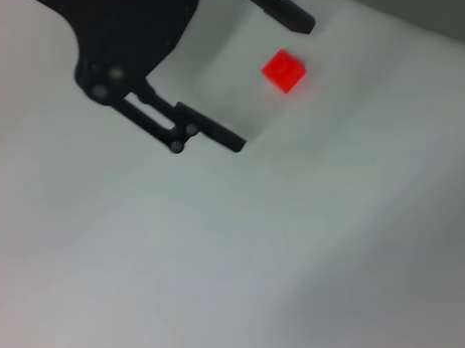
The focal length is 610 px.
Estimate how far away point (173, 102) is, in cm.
34.0
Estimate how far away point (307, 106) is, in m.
0.304
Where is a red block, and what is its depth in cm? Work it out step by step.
Pixel: (283, 72)
Edge pixels: (272, 58), (297, 83)
Size in the image = sqrt((297 - 272)**2 + (83 - 58)**2) = 35 px
Real size ~ 1.8 cm
Distance = focal length * real size / size in the image = 610 * 1.8 / 35 = 31.4 cm
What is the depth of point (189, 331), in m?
0.287
